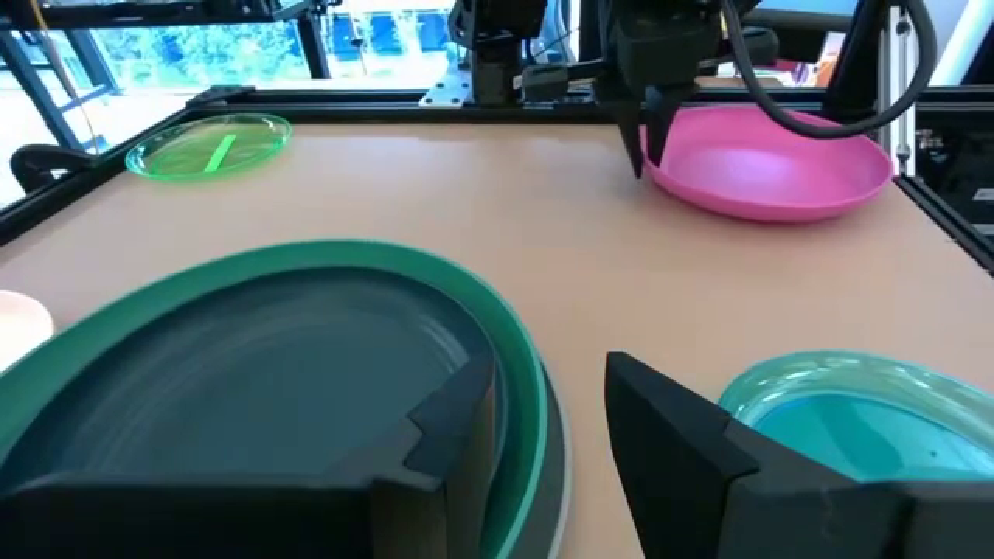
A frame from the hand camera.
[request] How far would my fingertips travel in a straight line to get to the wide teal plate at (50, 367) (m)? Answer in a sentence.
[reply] The distance separating the wide teal plate at (50, 367) from the fingertips is 0.254 meters.
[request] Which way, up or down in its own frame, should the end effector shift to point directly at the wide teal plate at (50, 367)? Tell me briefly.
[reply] Move the gripper down.
